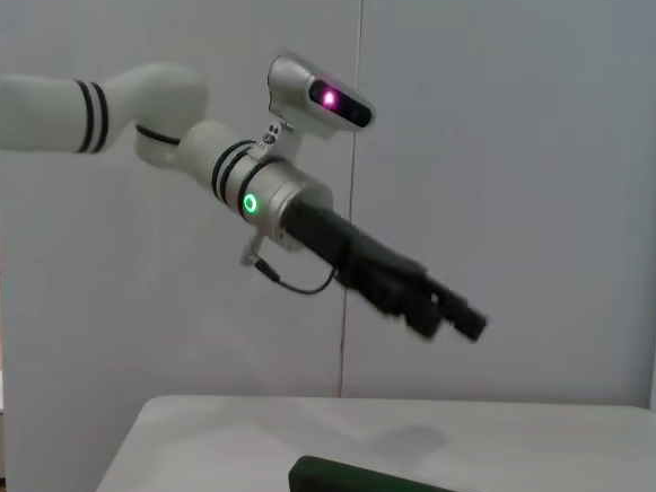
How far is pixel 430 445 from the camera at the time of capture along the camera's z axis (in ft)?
2.264

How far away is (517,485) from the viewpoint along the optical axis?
0.611m

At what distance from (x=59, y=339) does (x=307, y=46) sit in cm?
43.2

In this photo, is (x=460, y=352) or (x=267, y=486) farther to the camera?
(x=460, y=352)

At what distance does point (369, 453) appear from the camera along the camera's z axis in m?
0.660

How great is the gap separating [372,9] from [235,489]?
20.04 inches

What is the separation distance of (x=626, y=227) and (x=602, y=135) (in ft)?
0.373

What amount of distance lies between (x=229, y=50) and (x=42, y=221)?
0.279 m

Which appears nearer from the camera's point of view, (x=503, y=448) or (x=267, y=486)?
(x=267, y=486)

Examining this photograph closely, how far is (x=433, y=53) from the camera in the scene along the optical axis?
0.763 m

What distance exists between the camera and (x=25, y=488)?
0.815 m

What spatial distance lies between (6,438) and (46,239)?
0.805 ft

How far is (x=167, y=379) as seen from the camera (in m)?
0.802

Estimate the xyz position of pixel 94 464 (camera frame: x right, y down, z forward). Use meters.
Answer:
(-0.276, 0.259, 0.813)

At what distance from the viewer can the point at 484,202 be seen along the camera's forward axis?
31.43 inches

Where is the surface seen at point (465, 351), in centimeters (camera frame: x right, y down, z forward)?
(16.7, 12.8, 82.7)

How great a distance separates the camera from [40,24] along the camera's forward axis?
728 mm

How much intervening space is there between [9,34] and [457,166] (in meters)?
0.503

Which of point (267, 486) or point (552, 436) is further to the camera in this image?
point (552, 436)

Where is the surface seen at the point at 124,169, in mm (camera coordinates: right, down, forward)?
(-224, -84, 758)

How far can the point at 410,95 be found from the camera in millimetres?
769
